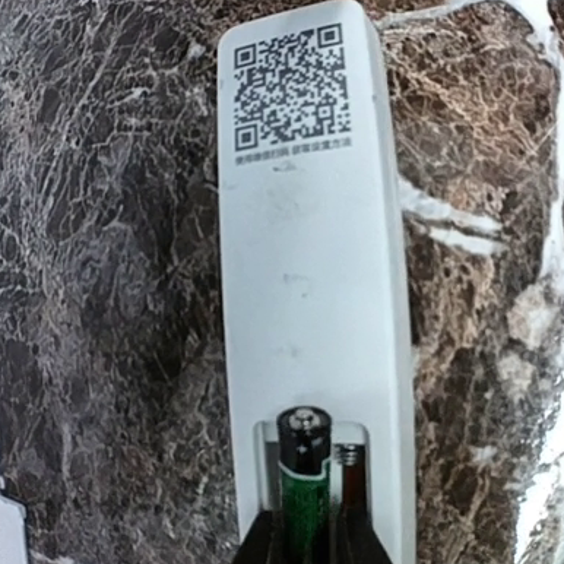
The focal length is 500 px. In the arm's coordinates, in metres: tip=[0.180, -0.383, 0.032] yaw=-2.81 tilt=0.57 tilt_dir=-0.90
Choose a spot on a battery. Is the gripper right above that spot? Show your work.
Battery: at (303, 425)
Where the gripper would land: (310, 529)
Gap right in the picture: about 0.001 m
Gap up in the picture: about 0.025 m
Picture right, in the arm's axes = (cos(yaw), sin(yaw)) = (cos(-2.81), sin(-2.81)) = (-0.946, -0.326)
Picture up, in the arm's axes = (-sin(yaw), cos(yaw)) = (0.326, -0.946)
Move = gap right * picture right + gap up * picture up = 0.001 * (-0.946, -0.326) + 0.025 * (0.326, -0.946) = (0.007, -0.024) m
Target = tip + move = (0.180, -0.383) + (0.007, -0.024) = (0.187, -0.407) m
Distance to move = sqrt(0.007^2 + (-0.024)^2) = 0.025 m
Lined up (within 0.02 m)? 0.025 >= 0.02, so no
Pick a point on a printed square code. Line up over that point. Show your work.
Printed square code: at (290, 100)
Where the gripper would land: (310, 529)
Gap right in the picture: about -0.001 m
Gap up in the picture: about 0.088 m
Picture right, in the arm's axes = (cos(yaw), sin(yaw)) = (cos(-2.81), sin(-2.81)) = (-0.946, -0.326)
Picture up, in the arm's axes = (-sin(yaw), cos(yaw)) = (0.326, -0.946)
Move = gap right * picture right + gap up * picture up = -0.001 * (-0.946, -0.326) + 0.088 * (0.326, -0.946) = (0.030, -0.083) m
Target = tip + move = (0.180, -0.383) + (0.030, -0.083) = (0.210, -0.466) m
Distance to move = sqrt(0.030^2 + (-0.083)^2) = 0.088 m
Lined up already (within 0.02 m)? 0.088 >= 0.02, so no
